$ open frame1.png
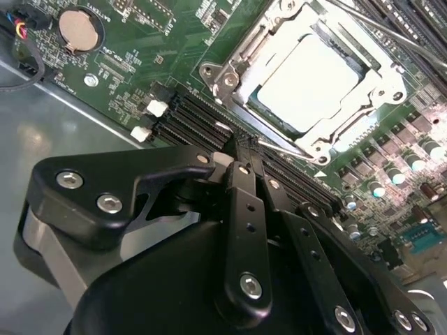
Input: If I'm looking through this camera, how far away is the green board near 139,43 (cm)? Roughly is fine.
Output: 15
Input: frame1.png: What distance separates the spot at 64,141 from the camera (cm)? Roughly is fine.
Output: 16
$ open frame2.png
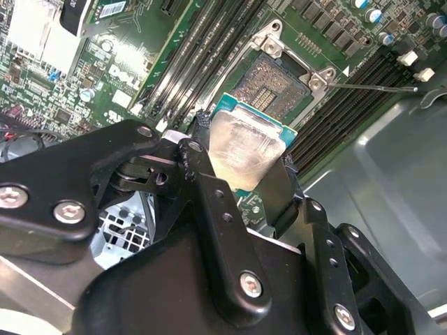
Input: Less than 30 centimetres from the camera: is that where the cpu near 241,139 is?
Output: Yes.
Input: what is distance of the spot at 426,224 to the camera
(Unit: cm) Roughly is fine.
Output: 16
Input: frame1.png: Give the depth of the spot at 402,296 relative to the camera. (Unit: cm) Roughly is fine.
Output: 9
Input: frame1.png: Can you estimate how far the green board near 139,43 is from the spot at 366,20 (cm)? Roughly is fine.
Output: 12
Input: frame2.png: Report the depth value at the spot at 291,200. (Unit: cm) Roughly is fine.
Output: 12
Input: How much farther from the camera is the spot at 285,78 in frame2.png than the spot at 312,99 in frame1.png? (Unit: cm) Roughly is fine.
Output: 6
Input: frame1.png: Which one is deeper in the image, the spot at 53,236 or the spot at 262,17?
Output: spot at 262,17
